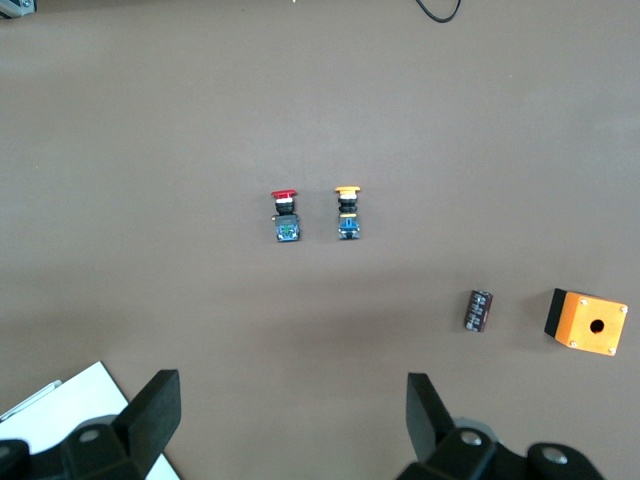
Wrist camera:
How far off is the spot at pixel (252, 287) from whoever took this picture?
[1] 1445 mm
[2] 635 mm
[3] 2179 mm
[4] 958 mm
Answer: 2
Quick check: how far is the spot at pixel (260, 362) from the spot at pixel (252, 287)?
[1] 604 mm
[2] 361 mm
[3] 215 mm
[4] 128 mm
Answer: 4
Find the distance between the spot at pixel (149, 221) and the spot at pixel (72, 176).
[1] 570 mm
[2] 145 mm
[3] 288 mm
Answer: 2
Judging from the image, how far is the spot at pixel (419, 386) from the spot at pixel (133, 36)?
[1] 312 mm
[2] 3241 mm
[3] 680 mm
[4] 1485 mm
Answer: 3
Distance from camera: which is greater, the spot at pixel (419, 386) or the spot at pixel (149, 221)?
[1] the spot at pixel (149, 221)
[2] the spot at pixel (419, 386)
Answer: 1
What's the z-distance of the spot at pixel (260, 362) from the camera?
[1] 647 mm
[2] 442 mm
Answer: 1
Range to the spot at pixel (44, 299)?
[1] 1381 mm
[2] 647 mm
[3] 303 mm
Answer: 2
Along the viewing direction, how far away is the spot at pixel (72, 176)?
[1] 625 mm
[2] 432 mm
Answer: 1
